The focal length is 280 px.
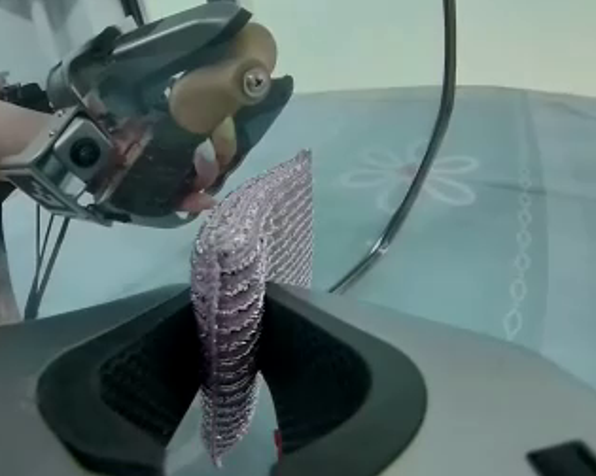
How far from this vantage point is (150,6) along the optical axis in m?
1.195

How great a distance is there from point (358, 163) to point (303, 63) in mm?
898

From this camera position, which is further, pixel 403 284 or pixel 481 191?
pixel 481 191

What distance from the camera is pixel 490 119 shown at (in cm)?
38.4

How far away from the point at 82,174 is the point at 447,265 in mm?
253

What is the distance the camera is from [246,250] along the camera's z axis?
0.083 meters

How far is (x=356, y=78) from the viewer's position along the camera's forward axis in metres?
0.953

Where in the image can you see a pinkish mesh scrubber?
[243, 297]

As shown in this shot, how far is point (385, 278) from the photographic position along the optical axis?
8.64 inches

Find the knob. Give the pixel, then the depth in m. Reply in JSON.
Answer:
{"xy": [222, 82], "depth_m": 0.110}

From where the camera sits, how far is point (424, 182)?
301mm

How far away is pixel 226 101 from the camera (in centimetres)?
11.8

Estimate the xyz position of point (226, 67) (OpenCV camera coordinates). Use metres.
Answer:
(-0.031, -0.076, 0.109)

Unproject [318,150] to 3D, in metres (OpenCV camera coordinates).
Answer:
(0.033, -0.125, 0.406)

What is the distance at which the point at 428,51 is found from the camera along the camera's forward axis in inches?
29.99

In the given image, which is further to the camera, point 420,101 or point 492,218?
point 420,101

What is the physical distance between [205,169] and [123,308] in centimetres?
8.6

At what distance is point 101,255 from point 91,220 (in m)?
0.151

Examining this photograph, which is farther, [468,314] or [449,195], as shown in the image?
[449,195]
